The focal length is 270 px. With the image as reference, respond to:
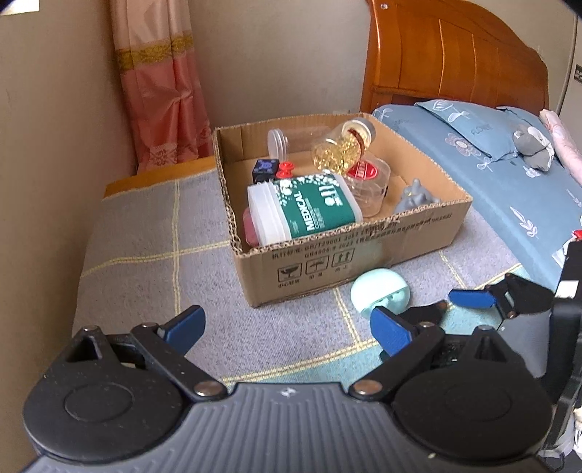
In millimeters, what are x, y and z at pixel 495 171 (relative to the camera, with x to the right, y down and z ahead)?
(682, -237, 669)

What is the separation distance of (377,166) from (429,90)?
1.022 metres

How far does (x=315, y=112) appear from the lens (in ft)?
3.760

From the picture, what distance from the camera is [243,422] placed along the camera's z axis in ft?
0.153

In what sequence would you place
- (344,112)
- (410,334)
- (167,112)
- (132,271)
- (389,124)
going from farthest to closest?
(344,112)
(389,124)
(167,112)
(132,271)
(410,334)

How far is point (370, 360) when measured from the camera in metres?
0.214

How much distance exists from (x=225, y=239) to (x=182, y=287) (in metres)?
0.076

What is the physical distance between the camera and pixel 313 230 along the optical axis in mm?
204

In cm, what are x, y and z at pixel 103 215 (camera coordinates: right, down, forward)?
(-26.9, -4.2, 32.7)

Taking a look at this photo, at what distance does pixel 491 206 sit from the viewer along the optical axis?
56.0 centimetres

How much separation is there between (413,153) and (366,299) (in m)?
0.216

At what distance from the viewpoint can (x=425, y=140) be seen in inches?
30.05

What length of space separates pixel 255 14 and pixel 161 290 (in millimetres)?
1045

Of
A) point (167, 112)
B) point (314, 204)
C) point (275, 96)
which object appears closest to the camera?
point (314, 204)

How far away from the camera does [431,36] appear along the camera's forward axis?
78.8 centimetres

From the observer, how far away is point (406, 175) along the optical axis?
34.7 cm

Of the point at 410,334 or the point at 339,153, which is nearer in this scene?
the point at 410,334

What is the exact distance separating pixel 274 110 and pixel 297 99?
0.380 feet

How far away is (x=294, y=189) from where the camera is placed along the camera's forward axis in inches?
8.65

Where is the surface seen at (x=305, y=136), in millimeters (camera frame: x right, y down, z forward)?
(28, -169, 401)

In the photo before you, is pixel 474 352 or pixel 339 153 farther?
pixel 339 153

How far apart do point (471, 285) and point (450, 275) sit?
0.030 m

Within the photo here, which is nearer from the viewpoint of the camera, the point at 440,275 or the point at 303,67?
the point at 440,275
